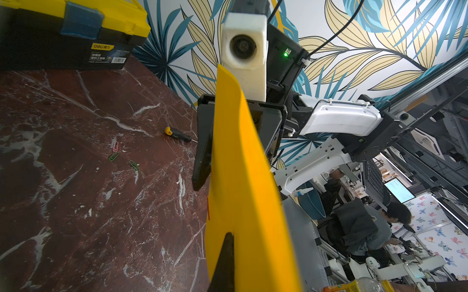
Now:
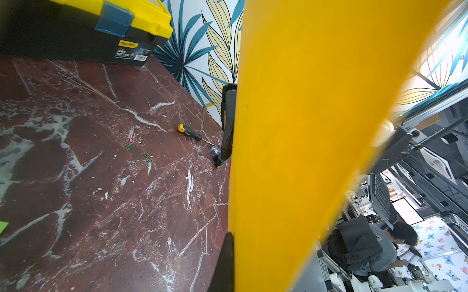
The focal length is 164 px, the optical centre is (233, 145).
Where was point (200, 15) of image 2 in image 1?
[179, 10]
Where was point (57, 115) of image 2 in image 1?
[27, 131]
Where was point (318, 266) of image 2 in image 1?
[317, 254]
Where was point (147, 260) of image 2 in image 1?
[139, 274]
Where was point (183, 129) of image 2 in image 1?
[170, 132]
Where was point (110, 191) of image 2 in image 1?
[94, 207]
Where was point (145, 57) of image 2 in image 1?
[124, 59]
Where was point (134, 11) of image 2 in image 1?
[103, 10]
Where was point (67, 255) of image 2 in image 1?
[49, 283]
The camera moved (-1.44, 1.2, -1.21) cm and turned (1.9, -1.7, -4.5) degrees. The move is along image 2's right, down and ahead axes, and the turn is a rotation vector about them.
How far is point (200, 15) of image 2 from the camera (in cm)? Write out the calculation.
Same point in image 1: (179, 10)
Lens distortion: small, but non-square pixels can throw off triangulation
Estimated depth ≈ 58.7 cm
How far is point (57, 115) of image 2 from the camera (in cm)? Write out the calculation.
Same point in image 1: (27, 131)
Lens distortion: small
Without the rotation = (27, 131) rotated by (-1.9, 1.7, 4.5) degrees = (41, 122)
Disparity in x = 41 - 57 = -16 px
Pixels from centre = 41 - 233 = -192 px
Depth = (focal length · move right - pixels from centre · move ahead) / disparity = (164 · (-1.44) - (-192) · (-1.21)) / (-16) = (-236.16 - 232.32) / (-16) = -468.48 / (-16) = 29.3 cm
